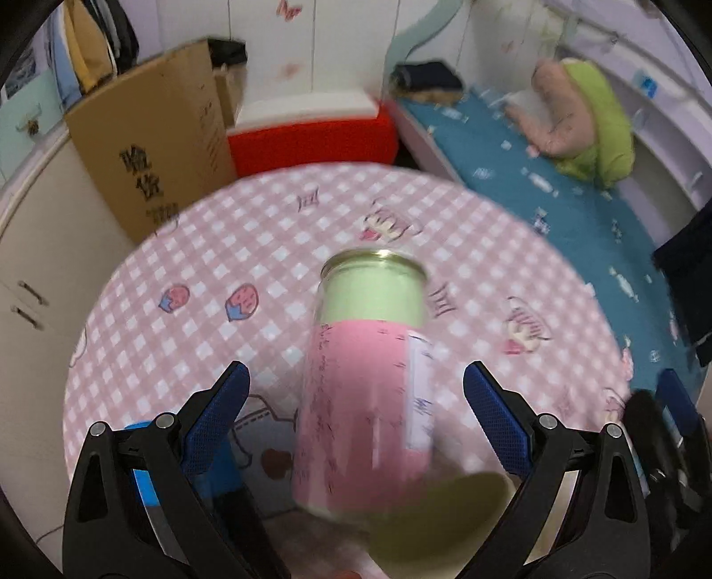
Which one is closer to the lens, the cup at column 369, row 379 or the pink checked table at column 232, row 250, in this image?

The cup.

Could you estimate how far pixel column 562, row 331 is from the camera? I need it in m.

Approximately 0.192 m.

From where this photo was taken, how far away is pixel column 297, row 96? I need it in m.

Approximately 1.094 m.

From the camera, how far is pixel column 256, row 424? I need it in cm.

Approximately 14.8 cm.

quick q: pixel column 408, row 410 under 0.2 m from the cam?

Yep.

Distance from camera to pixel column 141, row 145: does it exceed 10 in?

Yep.

